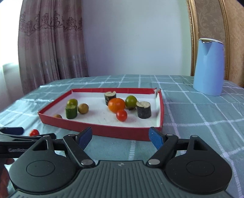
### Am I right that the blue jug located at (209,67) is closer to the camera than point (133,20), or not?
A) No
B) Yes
B

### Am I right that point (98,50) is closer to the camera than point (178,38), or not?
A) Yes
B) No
B

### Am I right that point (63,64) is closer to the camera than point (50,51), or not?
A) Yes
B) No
B

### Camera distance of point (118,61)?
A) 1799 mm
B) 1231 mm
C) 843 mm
B

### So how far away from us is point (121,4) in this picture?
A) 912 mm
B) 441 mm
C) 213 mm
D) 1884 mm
A

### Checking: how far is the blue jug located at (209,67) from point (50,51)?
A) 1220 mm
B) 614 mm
A

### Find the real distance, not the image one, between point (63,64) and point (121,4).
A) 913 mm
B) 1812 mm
A

